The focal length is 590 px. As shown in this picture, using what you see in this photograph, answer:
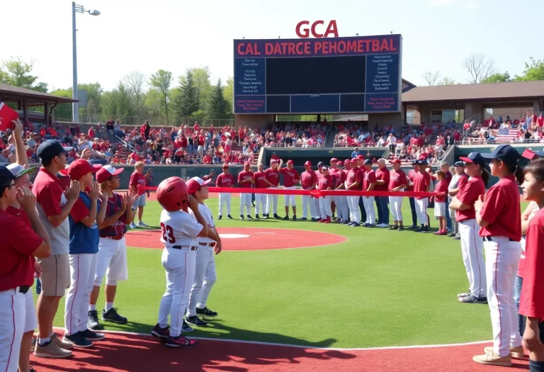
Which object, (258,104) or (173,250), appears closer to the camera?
(173,250)

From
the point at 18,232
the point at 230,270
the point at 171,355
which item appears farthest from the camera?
the point at 230,270

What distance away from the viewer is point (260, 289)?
9.60 metres

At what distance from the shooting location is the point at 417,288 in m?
9.71

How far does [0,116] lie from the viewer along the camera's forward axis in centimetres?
672

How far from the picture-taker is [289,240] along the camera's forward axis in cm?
1524

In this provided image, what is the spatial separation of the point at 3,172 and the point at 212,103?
70.8 meters

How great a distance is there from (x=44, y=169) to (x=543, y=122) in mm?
35033

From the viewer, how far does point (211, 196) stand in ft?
104

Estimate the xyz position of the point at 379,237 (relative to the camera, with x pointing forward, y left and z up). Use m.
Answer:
(15.95, -2.92, -1.39)

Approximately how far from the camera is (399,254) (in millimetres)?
13141

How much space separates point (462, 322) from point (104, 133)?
3603 centimetres

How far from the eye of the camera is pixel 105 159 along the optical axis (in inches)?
1266

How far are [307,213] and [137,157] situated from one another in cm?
1798

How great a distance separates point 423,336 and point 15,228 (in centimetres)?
487

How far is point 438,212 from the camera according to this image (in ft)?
54.5

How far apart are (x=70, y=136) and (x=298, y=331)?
32.3 metres

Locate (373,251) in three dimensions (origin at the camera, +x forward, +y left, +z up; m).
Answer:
(13.42, -2.33, -1.51)

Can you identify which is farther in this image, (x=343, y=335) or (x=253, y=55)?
(x=253, y=55)

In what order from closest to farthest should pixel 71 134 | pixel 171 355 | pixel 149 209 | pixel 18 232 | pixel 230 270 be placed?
pixel 18 232 → pixel 171 355 → pixel 230 270 → pixel 149 209 → pixel 71 134

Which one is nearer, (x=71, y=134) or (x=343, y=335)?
(x=343, y=335)

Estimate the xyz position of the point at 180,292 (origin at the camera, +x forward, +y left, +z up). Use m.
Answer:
(6.71, 1.04, -1.22)

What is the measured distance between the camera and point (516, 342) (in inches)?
256
